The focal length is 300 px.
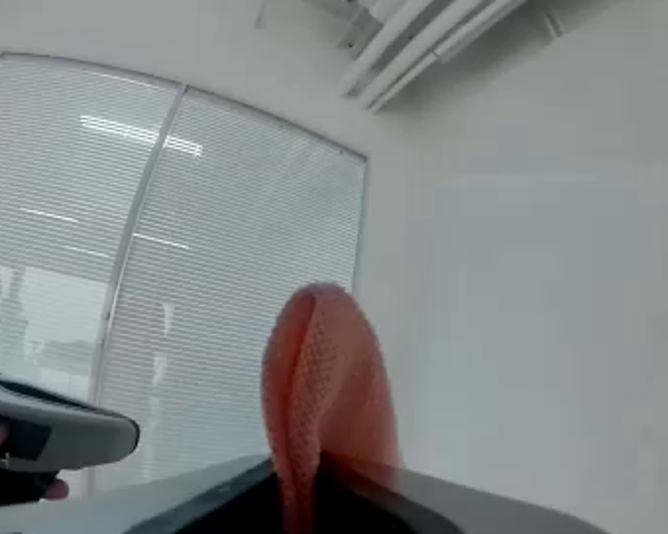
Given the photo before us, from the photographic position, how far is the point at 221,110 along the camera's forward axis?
141.0 cm

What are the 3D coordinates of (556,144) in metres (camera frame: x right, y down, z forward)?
(0.893, -0.512, 1.035)

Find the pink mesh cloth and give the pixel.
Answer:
(321, 381)

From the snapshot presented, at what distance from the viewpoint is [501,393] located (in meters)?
0.950

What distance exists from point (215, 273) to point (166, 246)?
0.788 feet

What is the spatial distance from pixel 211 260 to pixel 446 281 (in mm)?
1081

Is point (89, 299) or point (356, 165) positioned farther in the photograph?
point (356, 165)

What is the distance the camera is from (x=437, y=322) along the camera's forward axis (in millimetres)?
1343

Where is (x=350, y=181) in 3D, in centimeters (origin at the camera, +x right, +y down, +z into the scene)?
(10.0, -49.9, 172.6)

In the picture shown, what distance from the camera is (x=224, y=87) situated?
143.7 centimetres

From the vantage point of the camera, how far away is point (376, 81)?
1.737 m

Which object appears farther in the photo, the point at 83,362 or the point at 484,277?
the point at 484,277

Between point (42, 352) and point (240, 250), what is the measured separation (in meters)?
0.932

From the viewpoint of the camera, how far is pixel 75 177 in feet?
3.242

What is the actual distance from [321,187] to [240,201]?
18.26 inches

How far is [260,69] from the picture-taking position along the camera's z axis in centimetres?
157.7

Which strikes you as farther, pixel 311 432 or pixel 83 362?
pixel 83 362

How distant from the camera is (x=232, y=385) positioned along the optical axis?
1.149m
